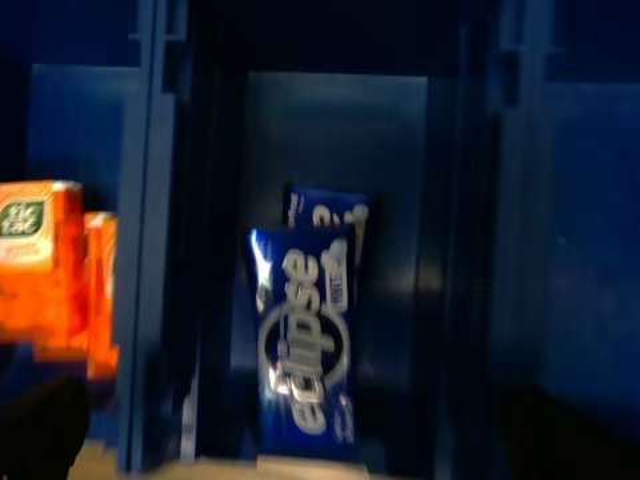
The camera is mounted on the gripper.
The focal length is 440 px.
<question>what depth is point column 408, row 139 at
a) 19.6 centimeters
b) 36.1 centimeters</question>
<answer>a</answer>
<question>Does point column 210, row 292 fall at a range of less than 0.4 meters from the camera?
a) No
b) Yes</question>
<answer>b</answer>
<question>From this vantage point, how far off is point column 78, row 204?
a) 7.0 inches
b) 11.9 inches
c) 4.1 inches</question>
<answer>a</answer>
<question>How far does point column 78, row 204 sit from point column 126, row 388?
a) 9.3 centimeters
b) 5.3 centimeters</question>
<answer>a</answer>
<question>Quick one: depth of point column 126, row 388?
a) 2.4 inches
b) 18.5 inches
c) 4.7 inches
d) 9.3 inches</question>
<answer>c</answer>
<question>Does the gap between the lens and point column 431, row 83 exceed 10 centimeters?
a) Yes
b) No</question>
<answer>a</answer>
